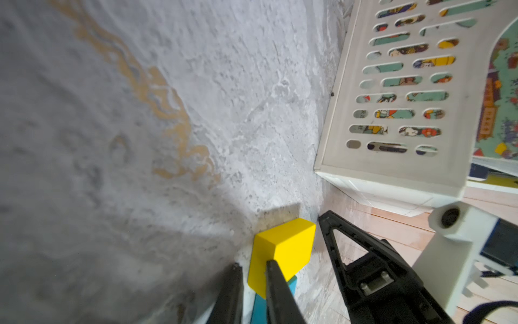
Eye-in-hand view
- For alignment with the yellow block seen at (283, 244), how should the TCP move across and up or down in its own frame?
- Right by 0.6 in / up by 0.2 in
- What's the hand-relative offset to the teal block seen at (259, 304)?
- Right by 0.1 in / down by 1.5 in / forward by 0.1 in
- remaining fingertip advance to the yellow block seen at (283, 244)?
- 0.4 in
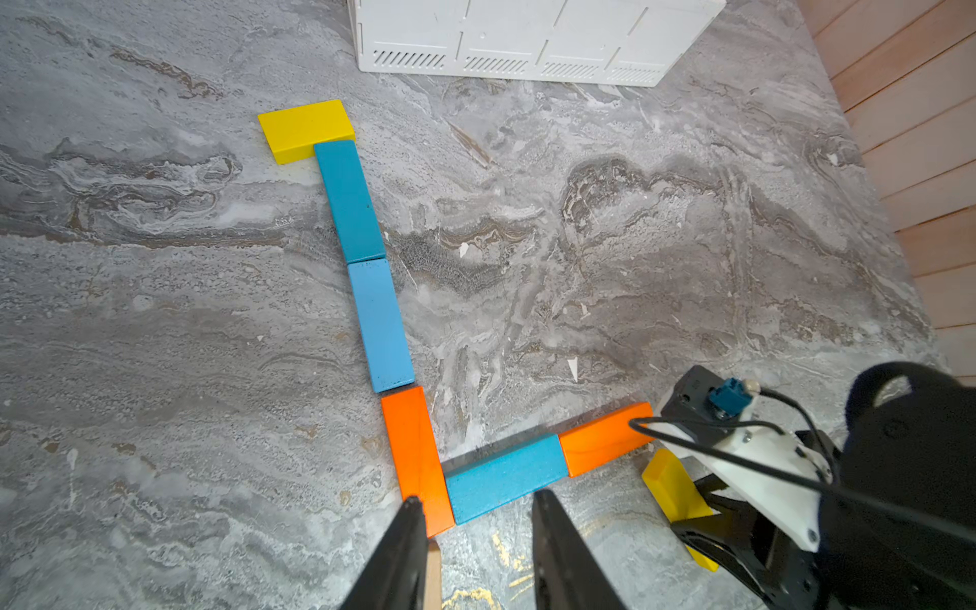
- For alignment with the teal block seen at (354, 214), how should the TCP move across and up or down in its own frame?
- Left by 3.6 in / up by 1.4 in
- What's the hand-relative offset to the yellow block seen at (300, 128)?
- Left by 5.1 in / up by 3.5 in / forward by 8.5 in
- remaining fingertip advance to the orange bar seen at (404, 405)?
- 4.6 in
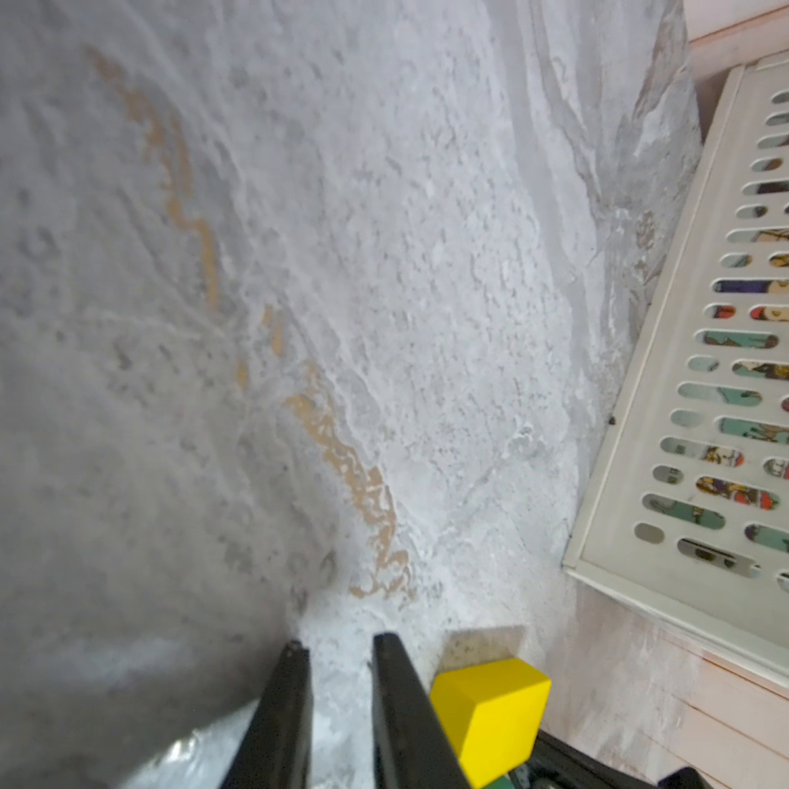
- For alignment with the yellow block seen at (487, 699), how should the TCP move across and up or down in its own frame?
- Right by 1.7 in / down by 1.9 in
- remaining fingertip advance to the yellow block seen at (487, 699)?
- 0.7 in
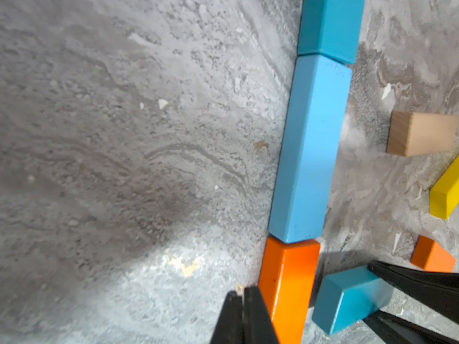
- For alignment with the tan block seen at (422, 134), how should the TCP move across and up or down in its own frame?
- Right by 5.2 in / up by 0.4 in
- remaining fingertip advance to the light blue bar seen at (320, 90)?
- 2.4 in
